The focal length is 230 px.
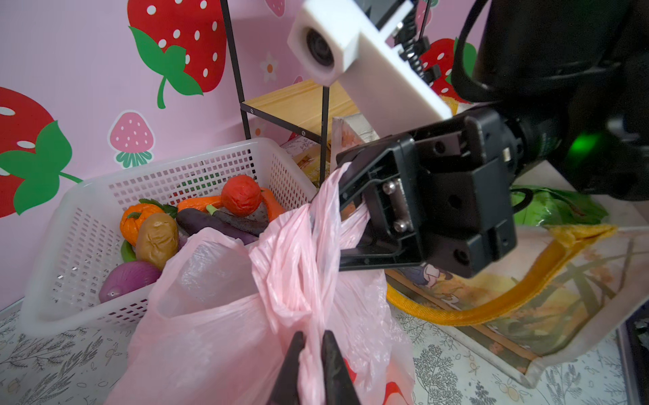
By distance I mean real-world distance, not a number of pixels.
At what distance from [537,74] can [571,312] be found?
22.4 cm

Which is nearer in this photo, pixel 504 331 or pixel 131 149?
pixel 504 331

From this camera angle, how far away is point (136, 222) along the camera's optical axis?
1.227ft

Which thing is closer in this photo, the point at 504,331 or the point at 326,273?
the point at 326,273

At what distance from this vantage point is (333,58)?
0.11 m

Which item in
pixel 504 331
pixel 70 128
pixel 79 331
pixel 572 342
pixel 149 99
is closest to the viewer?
pixel 572 342

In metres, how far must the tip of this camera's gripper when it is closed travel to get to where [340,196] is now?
0.06

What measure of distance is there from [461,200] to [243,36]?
1.876ft

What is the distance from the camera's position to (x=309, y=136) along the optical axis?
1.137ft

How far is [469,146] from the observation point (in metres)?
0.10

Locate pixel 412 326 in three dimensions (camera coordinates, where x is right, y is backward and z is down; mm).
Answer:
(138, -320, 150)

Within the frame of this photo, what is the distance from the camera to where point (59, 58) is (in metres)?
0.31

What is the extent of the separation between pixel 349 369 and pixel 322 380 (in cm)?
7.3

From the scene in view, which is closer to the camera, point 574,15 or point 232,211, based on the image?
point 574,15

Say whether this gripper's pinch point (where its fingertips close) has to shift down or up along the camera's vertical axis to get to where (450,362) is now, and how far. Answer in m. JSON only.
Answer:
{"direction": "down", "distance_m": 0.129}

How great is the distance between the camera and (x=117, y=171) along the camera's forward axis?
0.41m

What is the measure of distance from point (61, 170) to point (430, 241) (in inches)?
20.19

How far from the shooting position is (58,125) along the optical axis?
330 mm

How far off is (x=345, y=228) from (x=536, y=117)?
5.30 inches

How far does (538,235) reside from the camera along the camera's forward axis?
0.609ft

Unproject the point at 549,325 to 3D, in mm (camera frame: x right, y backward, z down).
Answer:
(240, -230, 107)

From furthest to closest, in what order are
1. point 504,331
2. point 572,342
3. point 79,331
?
point 79,331 → point 504,331 → point 572,342

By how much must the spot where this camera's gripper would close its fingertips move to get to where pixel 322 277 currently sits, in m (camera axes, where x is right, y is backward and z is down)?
(0.004, -0.009, -0.024)

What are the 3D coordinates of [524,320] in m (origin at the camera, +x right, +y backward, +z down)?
(0.225, -0.243, 0.108)

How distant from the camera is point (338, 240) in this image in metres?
0.11

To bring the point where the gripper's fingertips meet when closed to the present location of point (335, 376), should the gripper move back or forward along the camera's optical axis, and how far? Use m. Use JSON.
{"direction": "back", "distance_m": 0.026}

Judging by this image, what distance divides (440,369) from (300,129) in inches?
14.26
